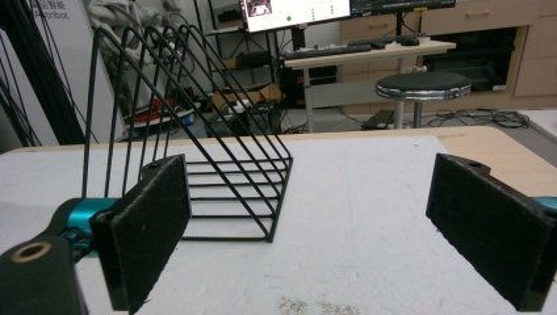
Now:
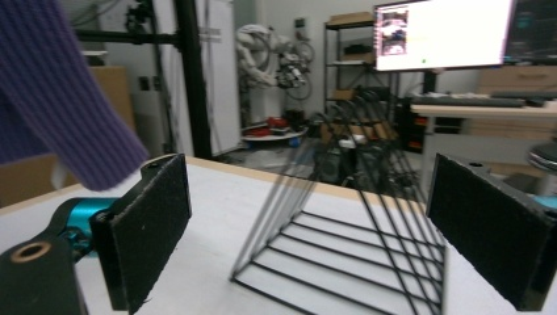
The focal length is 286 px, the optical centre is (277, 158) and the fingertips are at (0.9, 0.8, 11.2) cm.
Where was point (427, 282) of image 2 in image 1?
[280, 185]
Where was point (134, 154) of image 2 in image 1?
out of view
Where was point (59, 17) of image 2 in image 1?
out of view
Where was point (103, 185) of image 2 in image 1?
out of view
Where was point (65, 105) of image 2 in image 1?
out of view
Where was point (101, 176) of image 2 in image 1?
out of view
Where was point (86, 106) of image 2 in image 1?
out of view
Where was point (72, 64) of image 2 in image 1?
out of view
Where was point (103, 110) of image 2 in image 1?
out of view
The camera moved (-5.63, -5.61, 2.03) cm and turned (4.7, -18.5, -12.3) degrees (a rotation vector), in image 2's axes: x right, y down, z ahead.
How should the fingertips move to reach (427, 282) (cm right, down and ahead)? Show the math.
Same point in image 1: (280, 185)
Lens distortion: small
Without the rotation = (280, 185) rotated by (-4.7, 18.5, 12.3) degrees = (367, 221)
Disparity in y = 221 - 282 = -61 px
Pixels from centre = 221 - 158 = 63 px
Depth = (focal length · move down - pixels from centre · move ahead) / disparity = (286 · (-5.61) - 63 · 2.03) / (-61) = (-1604.46 - 127.89) / (-61) = -1732.35 / (-61) = 28.4 cm
Right of the camera ≈ 15.0 cm
Down from the camera ≈ 12.5 cm
From the fingertips = (right, down, depth) - fingertips = (15.0, 12.5, 28.4) - (0.9, 0.8, 11.2) = (14.1, 11.7, 17.2) cm
Between the fingers? no
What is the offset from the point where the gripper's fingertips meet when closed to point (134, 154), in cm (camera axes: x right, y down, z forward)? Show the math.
Same point in image 1: out of view, so can't triangulate
Estimated depth ≈ 20.5 cm
Right of the camera = (x - centre x) · depth / focal length = (134 - 277) · 20.5 / 286 = -10.2 cm
Down from the camera = (y - centre y) · depth / focal length = (154 - 158) · 20.5 / 286 = -0.3 cm
From the fingertips = (right, down, depth) - fingertips = (-10.2, -0.3, 20.5) - (0.9, 0.8, 11.2) = (-11.1, -1.1, 9.3) cm
Between the fingers? no
